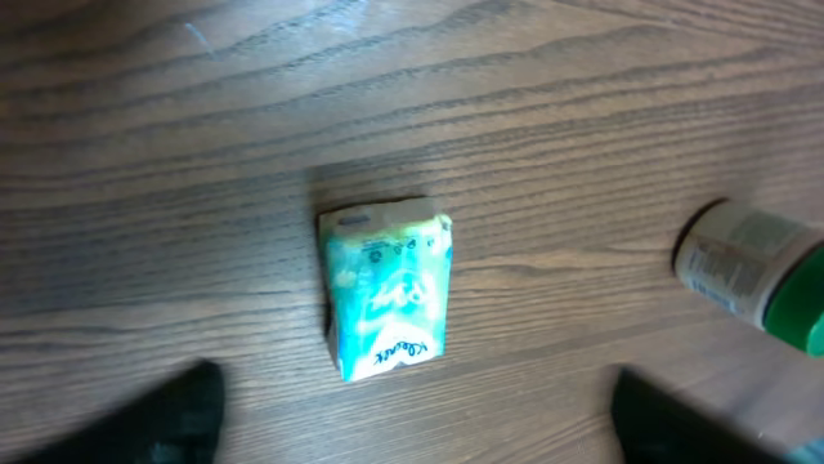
Measured from the fingertips, the small jar at pixel [748, 255] is 10.0in away.
The green lid at pixel [793, 321] lies roughly 9.9in from the fingertips.
